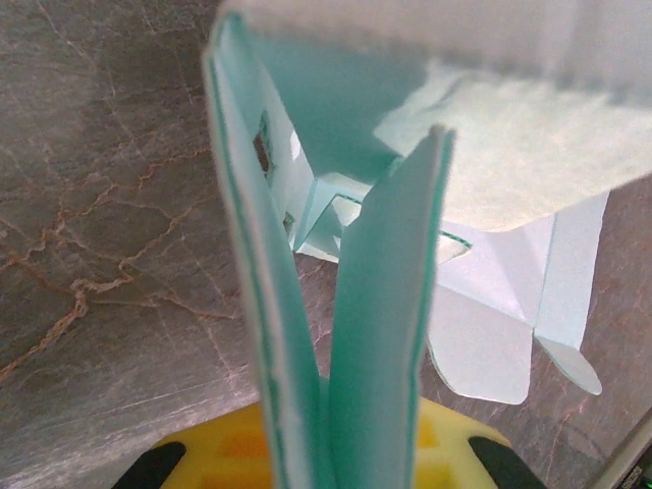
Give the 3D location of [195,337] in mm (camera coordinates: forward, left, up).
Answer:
(123, 39, -28)

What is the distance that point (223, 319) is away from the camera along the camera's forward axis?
128mm

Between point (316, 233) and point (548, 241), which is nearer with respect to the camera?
point (316, 233)

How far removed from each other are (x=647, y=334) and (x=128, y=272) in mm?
495

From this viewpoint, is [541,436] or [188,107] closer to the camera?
[188,107]

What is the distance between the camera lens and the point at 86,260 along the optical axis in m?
0.103

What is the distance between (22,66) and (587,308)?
35.9 centimetres

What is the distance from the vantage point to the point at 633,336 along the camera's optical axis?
38.0cm

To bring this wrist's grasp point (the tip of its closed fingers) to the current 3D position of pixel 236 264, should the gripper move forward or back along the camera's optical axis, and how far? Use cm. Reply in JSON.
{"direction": "forward", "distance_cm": 3.5}

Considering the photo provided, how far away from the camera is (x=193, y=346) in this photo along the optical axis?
123 millimetres

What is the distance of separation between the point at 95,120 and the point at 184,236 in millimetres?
38

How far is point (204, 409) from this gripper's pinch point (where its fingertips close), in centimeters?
5.4

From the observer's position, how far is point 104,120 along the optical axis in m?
0.103

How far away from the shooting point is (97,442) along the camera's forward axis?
109mm

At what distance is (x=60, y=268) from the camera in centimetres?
10.0

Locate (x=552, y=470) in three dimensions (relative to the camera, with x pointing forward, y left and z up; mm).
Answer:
(295, -172, -167)

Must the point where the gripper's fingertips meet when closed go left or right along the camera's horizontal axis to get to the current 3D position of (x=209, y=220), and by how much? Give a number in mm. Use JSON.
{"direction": "left", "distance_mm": 35}

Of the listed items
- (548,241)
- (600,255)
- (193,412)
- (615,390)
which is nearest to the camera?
(193,412)

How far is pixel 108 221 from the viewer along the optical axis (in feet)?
0.347

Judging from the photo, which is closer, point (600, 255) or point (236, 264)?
point (236, 264)

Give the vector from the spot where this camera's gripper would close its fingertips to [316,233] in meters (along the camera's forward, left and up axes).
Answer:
(0.047, 0.003, 0.039)

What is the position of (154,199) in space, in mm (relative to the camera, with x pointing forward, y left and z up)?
(112, 47, 13)

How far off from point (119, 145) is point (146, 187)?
13 millimetres

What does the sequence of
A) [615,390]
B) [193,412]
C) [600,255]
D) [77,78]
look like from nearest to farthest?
1. [77,78]
2. [193,412]
3. [600,255]
4. [615,390]

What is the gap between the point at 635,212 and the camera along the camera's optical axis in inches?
13.84

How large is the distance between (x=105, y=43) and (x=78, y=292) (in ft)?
0.212

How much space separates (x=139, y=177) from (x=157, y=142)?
0.037 ft
